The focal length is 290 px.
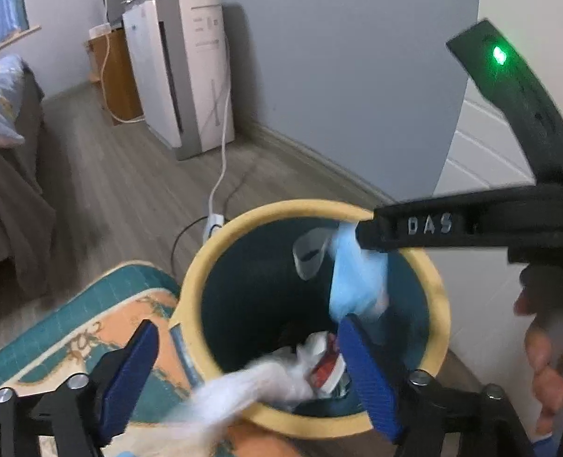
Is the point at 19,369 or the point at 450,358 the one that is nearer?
the point at 19,369

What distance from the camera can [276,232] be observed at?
1.118 ft

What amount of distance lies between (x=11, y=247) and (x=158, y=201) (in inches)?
17.02

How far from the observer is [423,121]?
49.8cm

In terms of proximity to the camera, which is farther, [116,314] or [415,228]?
[116,314]

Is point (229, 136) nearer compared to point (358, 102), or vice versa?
point (358, 102)

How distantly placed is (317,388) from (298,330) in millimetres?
104

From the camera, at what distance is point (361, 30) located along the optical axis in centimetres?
48.4

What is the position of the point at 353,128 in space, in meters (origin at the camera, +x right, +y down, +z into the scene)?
(0.178, -0.242, 0.654)

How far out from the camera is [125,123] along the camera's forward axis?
122.7 centimetres

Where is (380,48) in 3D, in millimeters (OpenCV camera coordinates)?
(210, -368, 480)

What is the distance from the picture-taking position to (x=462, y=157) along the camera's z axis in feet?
1.042

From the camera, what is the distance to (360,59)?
532mm

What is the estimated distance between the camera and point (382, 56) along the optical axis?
1.597 ft

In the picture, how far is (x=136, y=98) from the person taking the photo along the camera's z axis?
121.9cm

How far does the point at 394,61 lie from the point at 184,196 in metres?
0.636

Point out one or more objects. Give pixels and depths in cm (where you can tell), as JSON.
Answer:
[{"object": "blue face mask", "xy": [357, 279]}, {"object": "white appliance", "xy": [184, 75], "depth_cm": 74.9}, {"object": "white crumpled tissue", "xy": [250, 395], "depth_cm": 18.0}]

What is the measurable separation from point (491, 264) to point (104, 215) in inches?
35.76
